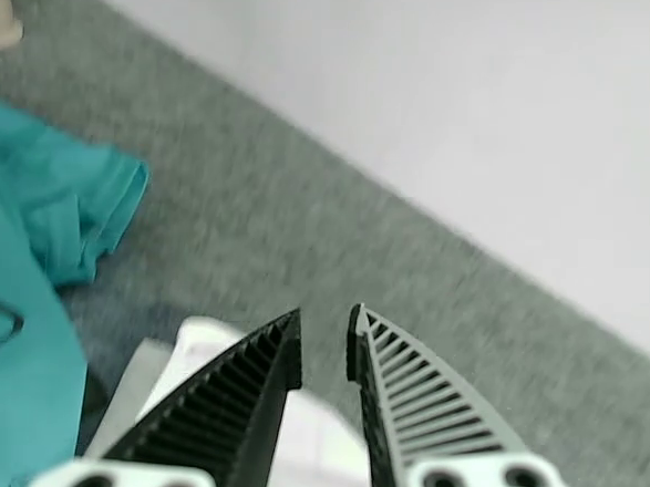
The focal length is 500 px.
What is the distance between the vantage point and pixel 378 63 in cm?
33.1

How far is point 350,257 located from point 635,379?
0.697 feet

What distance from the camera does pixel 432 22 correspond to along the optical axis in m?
0.309

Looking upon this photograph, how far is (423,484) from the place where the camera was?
0.239 feet

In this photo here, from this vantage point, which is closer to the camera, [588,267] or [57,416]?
[57,416]

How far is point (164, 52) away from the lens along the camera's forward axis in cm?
33.1

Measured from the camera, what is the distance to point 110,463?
0.249 ft

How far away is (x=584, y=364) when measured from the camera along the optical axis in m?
0.330

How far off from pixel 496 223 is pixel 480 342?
0.309ft

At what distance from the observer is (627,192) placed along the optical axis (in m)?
0.332

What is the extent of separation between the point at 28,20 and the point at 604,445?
0.432m

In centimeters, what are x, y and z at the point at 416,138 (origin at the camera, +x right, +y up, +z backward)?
(6.3, 7.2, -34.8)

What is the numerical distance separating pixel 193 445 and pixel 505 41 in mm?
298

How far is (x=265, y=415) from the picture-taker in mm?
101

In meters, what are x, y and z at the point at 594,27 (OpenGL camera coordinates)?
(0.151, 0.122, -0.286)

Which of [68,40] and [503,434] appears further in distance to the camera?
[68,40]

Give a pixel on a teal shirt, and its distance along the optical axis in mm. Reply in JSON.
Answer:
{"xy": [20, 262], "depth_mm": 209}
